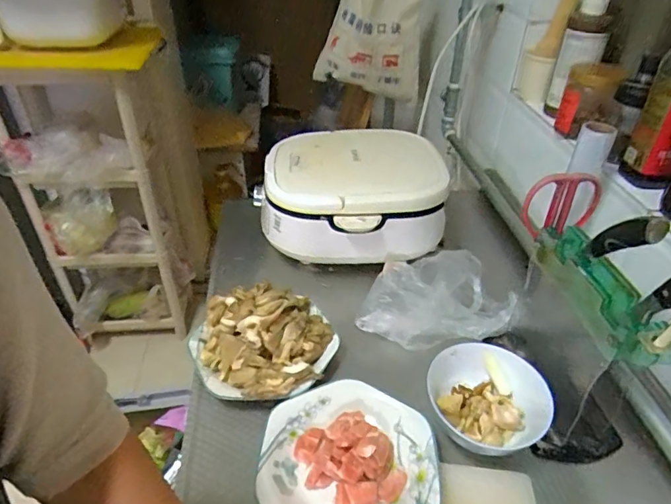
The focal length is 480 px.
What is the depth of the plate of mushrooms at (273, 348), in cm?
65.9
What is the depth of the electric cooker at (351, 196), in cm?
85.6
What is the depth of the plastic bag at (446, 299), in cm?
75.8
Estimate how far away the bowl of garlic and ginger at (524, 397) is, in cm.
59.0
